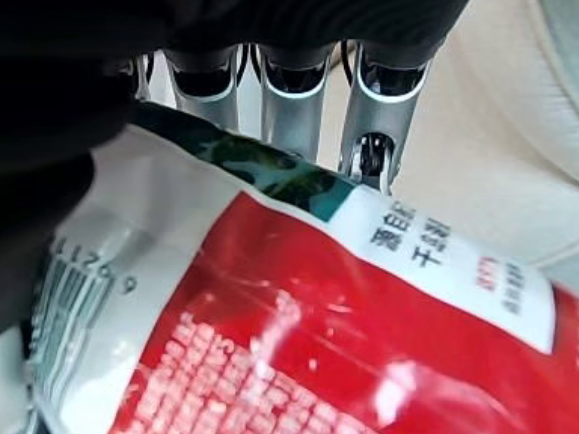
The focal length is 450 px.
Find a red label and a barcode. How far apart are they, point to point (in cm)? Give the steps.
Red label: at (312, 403), depth ~ 6.6 cm
Barcode: at (71, 297), depth ~ 7.5 cm
Difference across the image ~ 4.1 cm
Depth difference = 7.5 - 6.6 = 0.9 cm
Straight-line distance = sqrt(difference across the image**2 + depth difference**2) = sqrt(4.1**2 + 0.9**2) = 4.2 cm
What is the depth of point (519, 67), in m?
0.305
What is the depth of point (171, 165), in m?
0.086
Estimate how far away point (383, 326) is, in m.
0.071
